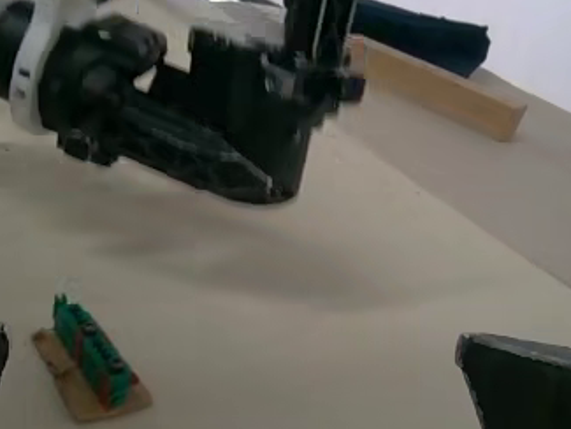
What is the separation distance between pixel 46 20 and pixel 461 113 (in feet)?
1.544

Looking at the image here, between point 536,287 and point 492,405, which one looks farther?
point 536,287

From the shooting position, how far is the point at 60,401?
0.732 feet

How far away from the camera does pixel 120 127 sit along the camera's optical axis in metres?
0.293

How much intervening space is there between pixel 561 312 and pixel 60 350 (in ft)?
0.888

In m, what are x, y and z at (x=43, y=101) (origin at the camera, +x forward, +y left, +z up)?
(0.295, 0.105, 0.049)

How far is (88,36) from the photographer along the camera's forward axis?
0.294m

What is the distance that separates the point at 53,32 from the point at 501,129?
474 millimetres

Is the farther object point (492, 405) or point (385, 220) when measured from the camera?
point (385, 220)

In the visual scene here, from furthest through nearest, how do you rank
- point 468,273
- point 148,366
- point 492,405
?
point 468,273 > point 148,366 > point 492,405

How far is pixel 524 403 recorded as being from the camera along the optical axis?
0.089 meters

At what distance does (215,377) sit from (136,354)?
0.031m

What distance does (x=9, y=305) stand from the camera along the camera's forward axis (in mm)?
259

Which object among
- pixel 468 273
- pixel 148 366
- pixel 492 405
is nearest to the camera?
pixel 492 405

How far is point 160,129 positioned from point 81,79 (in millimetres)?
40

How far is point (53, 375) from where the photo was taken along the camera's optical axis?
23.3cm

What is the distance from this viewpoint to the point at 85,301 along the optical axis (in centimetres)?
27.5

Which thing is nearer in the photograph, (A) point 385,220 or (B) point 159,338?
(B) point 159,338

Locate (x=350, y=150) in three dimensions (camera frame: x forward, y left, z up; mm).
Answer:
(529, -47, 46)

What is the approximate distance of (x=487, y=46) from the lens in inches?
32.53

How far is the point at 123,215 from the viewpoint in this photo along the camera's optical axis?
34.6 cm

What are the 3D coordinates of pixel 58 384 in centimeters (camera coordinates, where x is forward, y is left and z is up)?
(23.0, 7.9, -5.9)
